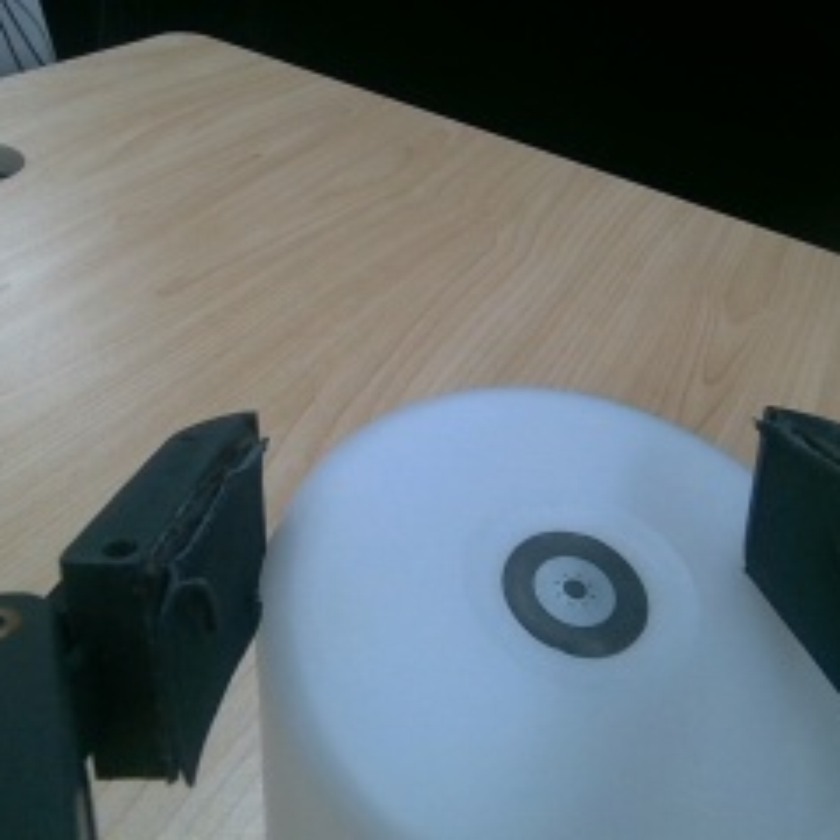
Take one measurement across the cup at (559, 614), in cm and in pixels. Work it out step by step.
True size ≈ 5.8 cm
Opposite edges: (264, 614), (771, 614)
Size in the image = 771 − 264 = 507 px
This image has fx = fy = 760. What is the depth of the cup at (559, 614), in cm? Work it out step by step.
Distance = focal length × true size ÷ size in the image = 760 × 5.8 ÷ 507 = 8.7 cm
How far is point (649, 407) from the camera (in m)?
0.32
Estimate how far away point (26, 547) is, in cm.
23.1
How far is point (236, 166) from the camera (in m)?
0.43
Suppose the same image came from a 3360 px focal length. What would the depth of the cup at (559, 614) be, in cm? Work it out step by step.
Distance = focal length × true size ÷ size in the image = 3360 × 5.8 ÷ 507 = 38.4 cm
